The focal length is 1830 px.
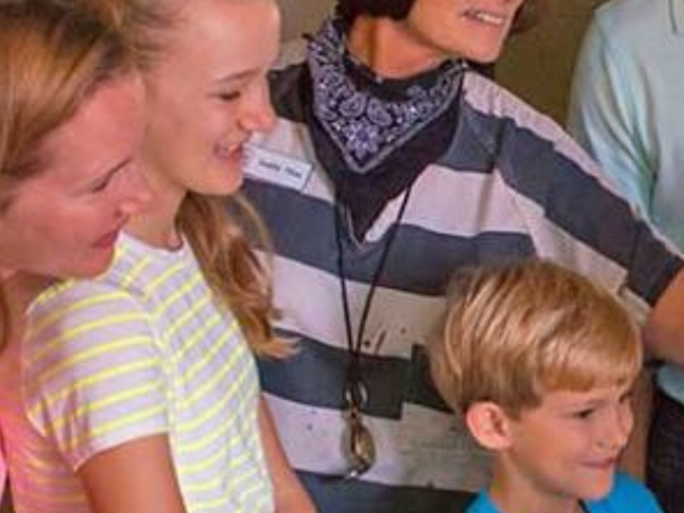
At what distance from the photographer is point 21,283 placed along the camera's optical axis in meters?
1.49

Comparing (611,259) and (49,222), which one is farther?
(611,259)

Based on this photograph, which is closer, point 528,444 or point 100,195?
point 100,195

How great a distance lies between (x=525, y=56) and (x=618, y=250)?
2.39 metres

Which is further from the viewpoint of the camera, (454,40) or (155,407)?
(454,40)

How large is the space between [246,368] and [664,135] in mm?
624

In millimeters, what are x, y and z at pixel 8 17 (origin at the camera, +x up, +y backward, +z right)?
(179, -1392, -249)

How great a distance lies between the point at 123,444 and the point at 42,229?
175 millimetres

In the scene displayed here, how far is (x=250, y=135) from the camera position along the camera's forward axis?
1.65 meters

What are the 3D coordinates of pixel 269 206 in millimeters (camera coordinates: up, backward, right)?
(50, -1858, -73)

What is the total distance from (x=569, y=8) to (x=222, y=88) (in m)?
2.67

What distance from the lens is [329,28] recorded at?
1.89 m

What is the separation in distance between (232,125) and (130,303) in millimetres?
196

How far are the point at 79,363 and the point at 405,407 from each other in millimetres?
516

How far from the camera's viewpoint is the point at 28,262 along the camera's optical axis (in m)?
1.43

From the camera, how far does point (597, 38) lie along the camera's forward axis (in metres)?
2.13

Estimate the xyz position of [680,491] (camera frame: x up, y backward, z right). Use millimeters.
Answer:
(-277, -2144, 399)

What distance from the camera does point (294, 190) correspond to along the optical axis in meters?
1.85

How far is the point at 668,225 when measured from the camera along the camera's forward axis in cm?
210

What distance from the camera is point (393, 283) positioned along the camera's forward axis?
72.4 inches

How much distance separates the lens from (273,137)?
6.13 ft
